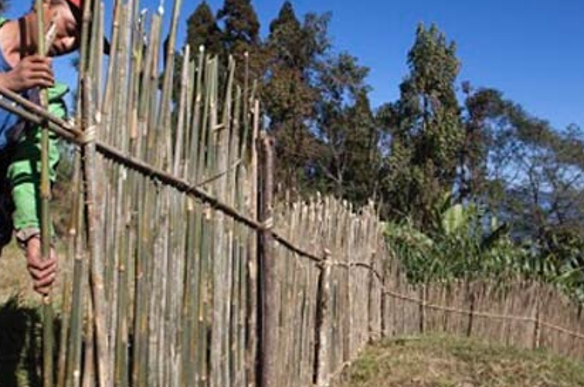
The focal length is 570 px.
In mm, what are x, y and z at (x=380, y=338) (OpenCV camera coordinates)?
(997, 1623, 6229)

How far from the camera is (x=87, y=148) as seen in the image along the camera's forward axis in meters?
1.76

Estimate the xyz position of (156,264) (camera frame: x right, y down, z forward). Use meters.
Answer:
(-0.52, 0.28, 2.18)

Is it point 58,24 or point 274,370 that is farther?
point 274,370

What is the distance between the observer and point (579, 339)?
260 inches

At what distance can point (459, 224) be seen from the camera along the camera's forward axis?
33.8 ft

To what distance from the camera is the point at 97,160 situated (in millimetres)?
1803

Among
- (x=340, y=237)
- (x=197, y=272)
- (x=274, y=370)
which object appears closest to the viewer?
(x=197, y=272)

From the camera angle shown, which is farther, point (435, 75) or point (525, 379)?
point (435, 75)

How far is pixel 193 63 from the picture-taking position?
2.42m

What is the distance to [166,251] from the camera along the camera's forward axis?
2.22 m

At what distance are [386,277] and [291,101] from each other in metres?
16.5

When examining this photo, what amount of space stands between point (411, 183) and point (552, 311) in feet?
53.7

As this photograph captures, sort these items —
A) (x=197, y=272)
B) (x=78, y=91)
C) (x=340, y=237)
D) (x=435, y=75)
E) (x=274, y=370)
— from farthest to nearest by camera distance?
(x=435, y=75)
(x=340, y=237)
(x=274, y=370)
(x=197, y=272)
(x=78, y=91)

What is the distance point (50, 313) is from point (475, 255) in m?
8.23

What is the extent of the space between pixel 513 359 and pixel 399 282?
1639 mm

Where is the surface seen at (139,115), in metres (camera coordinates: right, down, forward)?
(-0.54, -0.28, 2.07)

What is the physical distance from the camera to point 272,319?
2.92m

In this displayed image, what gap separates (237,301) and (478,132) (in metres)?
25.9

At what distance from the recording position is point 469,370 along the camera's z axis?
511 centimetres

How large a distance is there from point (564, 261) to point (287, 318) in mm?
7756

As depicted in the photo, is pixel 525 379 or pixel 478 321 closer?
pixel 525 379

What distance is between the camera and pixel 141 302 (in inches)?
82.3
